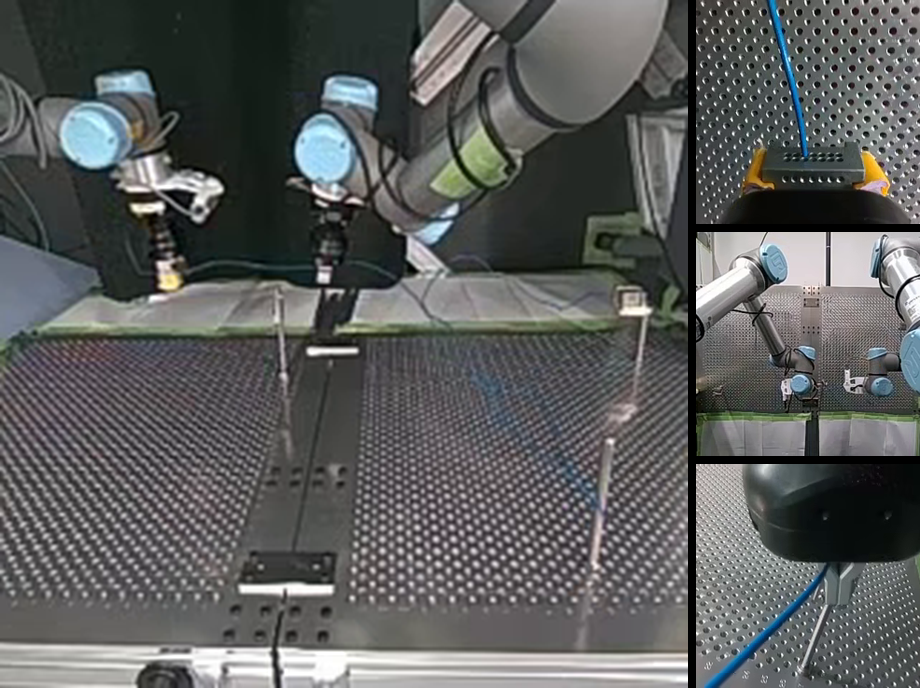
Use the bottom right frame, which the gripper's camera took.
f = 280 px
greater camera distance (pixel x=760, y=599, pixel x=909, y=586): pixel x=909, y=586
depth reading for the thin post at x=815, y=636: 28.7 cm
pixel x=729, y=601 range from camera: 37.9 cm
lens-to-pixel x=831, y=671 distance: 32.8 cm
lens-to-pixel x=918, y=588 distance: 52.3 cm
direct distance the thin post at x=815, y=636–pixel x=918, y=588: 31.0 cm
